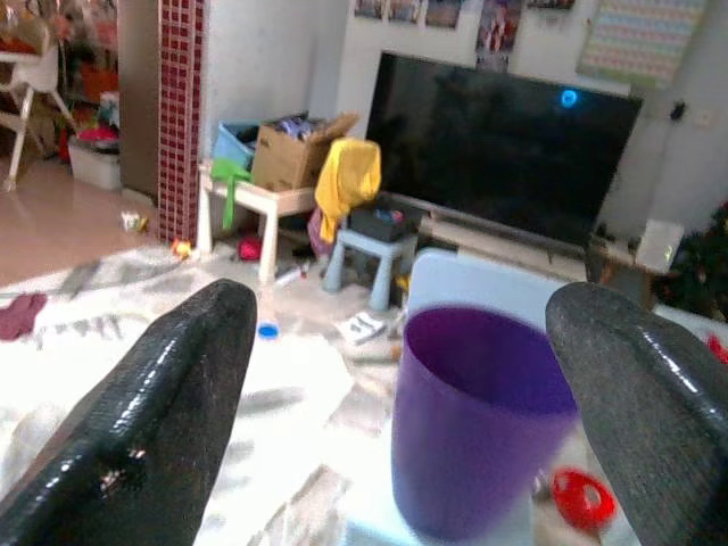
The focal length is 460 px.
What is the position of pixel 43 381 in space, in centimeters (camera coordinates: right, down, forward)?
(-84.9, 30.6, 123.2)

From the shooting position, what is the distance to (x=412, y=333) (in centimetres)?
72.1

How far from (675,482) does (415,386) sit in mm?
560

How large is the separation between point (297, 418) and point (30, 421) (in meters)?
0.642

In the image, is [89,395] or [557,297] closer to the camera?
[89,395]

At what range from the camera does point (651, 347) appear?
0.229 ft

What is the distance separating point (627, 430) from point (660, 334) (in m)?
0.017

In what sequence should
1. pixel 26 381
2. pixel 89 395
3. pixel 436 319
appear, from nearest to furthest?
pixel 89 395 < pixel 436 319 < pixel 26 381

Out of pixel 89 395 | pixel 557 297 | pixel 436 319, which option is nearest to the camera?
pixel 89 395

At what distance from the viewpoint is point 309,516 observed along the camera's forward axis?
0.998 meters

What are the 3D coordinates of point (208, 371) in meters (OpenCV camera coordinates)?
(-0.024, 0.016, 0.072)

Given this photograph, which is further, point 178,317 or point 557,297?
point 557,297

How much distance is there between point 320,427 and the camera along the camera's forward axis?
4.094 feet

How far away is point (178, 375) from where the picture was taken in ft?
0.212

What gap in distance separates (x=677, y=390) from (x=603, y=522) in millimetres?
1274

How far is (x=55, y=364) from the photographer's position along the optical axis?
4.254 ft

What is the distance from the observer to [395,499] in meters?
0.740

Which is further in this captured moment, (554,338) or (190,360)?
(554,338)

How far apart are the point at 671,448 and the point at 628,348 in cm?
1.5

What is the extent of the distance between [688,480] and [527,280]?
32.04 inches

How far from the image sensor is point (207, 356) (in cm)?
7.1

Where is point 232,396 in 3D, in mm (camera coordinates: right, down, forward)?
(-25, 25, 89)

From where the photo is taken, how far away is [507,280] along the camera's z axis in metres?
0.841
